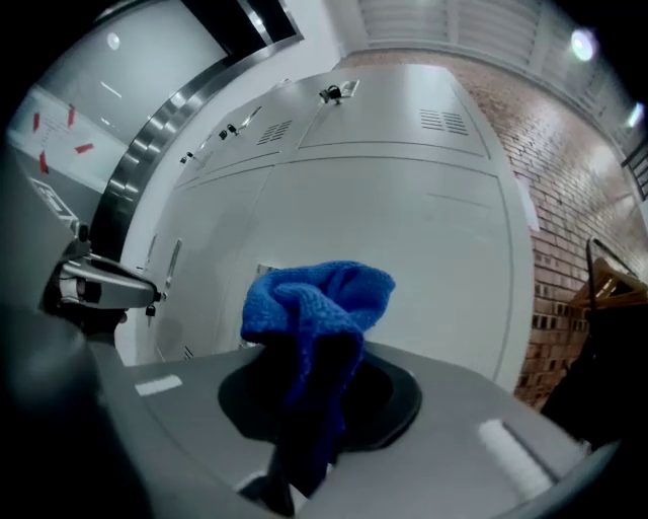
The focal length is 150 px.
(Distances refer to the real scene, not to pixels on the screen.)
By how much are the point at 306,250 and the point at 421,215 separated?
0.369 ft

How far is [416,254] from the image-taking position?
0.114m

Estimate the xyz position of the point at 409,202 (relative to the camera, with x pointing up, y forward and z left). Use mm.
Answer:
(53, 127, -79)

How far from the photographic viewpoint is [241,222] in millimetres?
195

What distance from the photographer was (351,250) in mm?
133

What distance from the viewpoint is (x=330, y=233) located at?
14.5cm

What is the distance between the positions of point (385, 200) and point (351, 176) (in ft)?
0.158

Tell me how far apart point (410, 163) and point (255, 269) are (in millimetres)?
207

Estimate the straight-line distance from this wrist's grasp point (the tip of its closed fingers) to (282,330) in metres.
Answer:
0.048

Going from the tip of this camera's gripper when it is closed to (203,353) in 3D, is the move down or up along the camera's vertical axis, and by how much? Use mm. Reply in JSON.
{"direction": "down", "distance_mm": 82}

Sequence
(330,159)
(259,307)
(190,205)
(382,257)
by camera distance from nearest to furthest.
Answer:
(259,307)
(382,257)
(330,159)
(190,205)

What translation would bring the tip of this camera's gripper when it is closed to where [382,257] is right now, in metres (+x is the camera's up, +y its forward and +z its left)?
(0.054, 0.016, -0.055)

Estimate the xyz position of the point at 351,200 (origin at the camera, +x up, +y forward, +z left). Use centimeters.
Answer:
(5.9, 14.7, -2.8)

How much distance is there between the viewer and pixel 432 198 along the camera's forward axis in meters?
0.121

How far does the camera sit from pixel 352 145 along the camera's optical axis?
0.555ft

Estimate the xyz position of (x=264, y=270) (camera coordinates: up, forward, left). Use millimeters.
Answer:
(-12, 159, 64)

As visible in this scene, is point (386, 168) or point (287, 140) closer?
point (386, 168)

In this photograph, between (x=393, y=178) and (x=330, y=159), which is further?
(x=330, y=159)

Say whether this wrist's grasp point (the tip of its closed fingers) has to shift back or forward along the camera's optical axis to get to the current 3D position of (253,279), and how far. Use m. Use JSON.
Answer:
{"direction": "forward", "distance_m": 0.055}

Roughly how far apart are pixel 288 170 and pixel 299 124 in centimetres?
13.2

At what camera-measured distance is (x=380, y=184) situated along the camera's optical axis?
0.465 ft

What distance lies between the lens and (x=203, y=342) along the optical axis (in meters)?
0.168

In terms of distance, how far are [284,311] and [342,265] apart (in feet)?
0.153

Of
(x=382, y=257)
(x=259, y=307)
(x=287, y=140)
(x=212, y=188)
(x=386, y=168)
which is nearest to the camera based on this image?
(x=259, y=307)

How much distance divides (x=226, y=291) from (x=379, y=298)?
179 millimetres

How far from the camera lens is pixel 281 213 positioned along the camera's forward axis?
173 millimetres

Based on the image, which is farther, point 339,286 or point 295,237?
point 295,237
